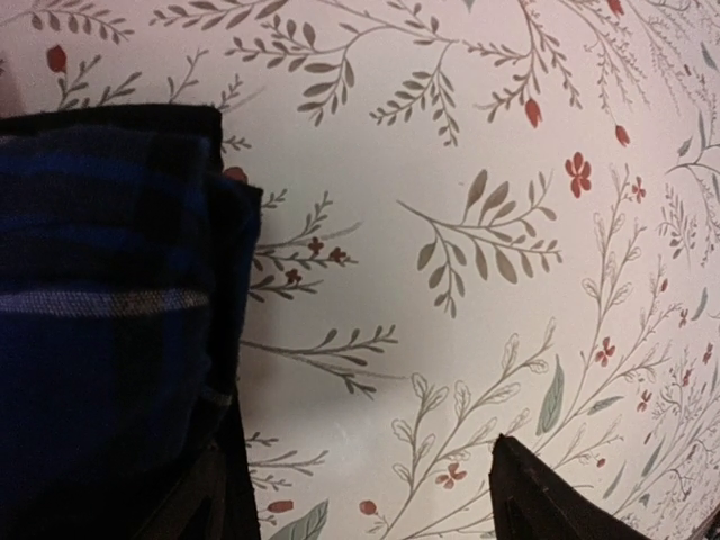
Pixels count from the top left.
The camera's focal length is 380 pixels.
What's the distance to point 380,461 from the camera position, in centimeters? 11.6 cm
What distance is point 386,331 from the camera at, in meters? 0.111 m
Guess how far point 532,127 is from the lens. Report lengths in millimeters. 120 mm
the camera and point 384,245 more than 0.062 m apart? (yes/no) yes
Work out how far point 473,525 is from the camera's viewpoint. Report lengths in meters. 0.133 m
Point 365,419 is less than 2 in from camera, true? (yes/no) no
